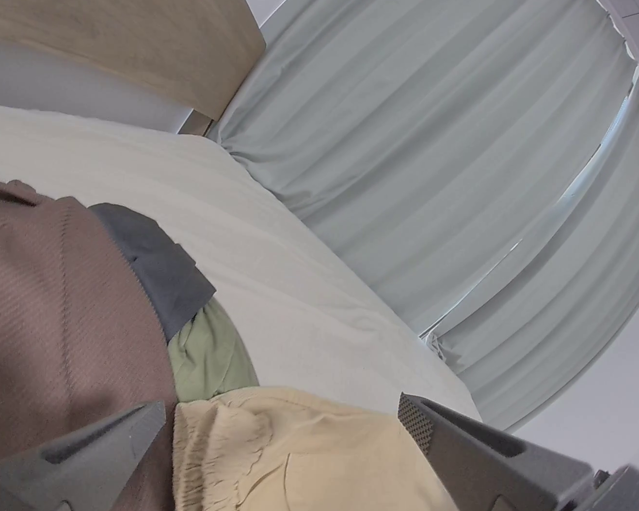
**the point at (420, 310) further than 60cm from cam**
Yep

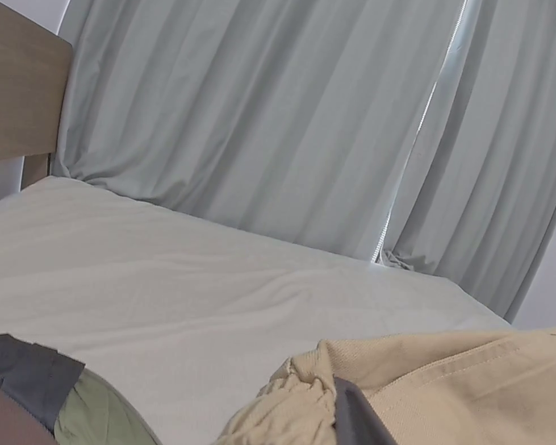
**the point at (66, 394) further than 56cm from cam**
Nope

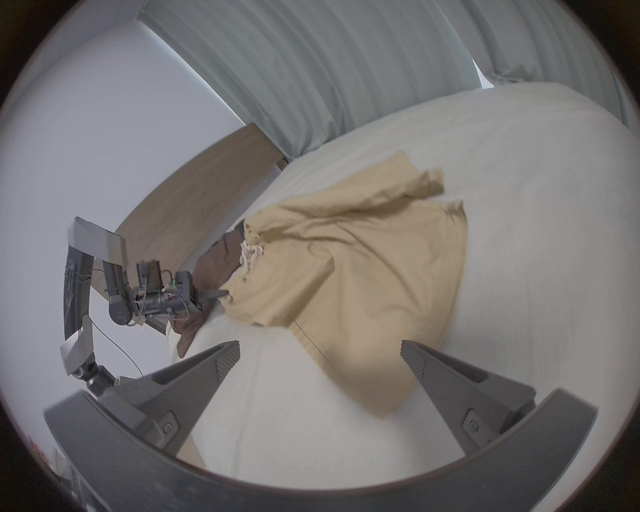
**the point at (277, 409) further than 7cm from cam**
Yep

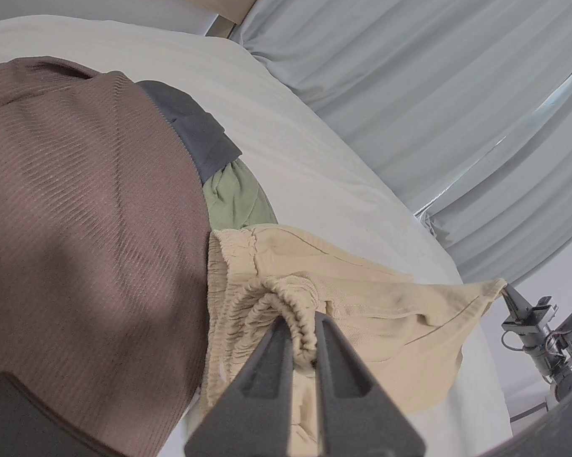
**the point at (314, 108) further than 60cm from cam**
Yep

